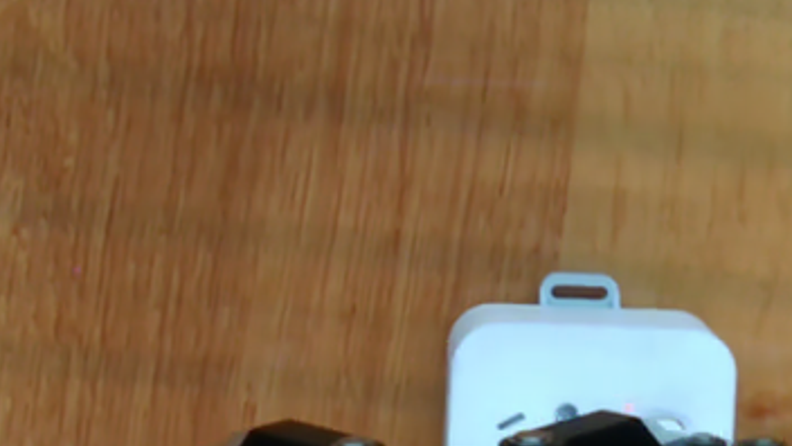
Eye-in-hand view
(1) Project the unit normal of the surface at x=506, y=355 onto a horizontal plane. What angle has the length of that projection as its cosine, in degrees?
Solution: 89
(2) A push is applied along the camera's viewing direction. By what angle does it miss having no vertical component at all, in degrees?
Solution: 83
